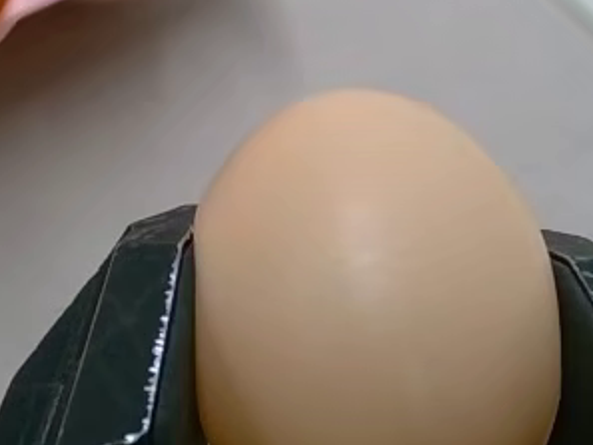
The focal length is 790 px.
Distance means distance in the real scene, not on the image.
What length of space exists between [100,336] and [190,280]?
0.044ft

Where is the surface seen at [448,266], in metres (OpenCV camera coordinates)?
(0.014, 0.004, 0.072)

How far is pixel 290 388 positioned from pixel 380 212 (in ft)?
0.06

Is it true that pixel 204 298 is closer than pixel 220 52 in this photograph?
Yes

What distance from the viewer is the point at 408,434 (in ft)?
0.23

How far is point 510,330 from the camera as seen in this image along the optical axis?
72 millimetres

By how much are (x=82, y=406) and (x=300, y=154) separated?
0.105ft

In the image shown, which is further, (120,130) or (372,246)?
(120,130)

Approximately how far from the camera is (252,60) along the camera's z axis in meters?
0.14

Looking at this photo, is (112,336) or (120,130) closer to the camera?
(112,336)

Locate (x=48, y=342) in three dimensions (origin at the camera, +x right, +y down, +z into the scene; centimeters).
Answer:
(-2.2, 1.1, 7.0)

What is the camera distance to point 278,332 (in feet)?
0.23

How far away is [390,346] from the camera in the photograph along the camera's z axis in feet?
0.23

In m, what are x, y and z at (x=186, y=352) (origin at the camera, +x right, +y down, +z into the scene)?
(-0.010, 0.012, 0.073)

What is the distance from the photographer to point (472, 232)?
0.247ft

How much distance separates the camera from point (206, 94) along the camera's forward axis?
13.7 centimetres

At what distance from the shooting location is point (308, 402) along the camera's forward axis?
2.76 inches

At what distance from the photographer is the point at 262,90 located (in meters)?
0.14
